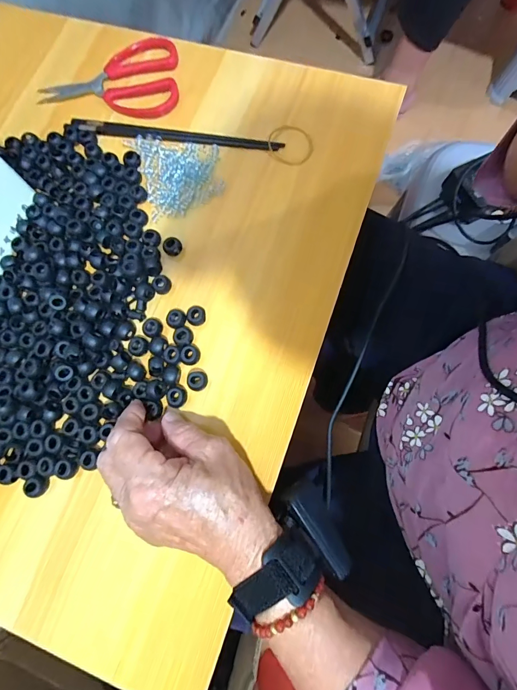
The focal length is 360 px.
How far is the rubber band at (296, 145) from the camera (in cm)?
36.9
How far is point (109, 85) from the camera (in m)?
0.395
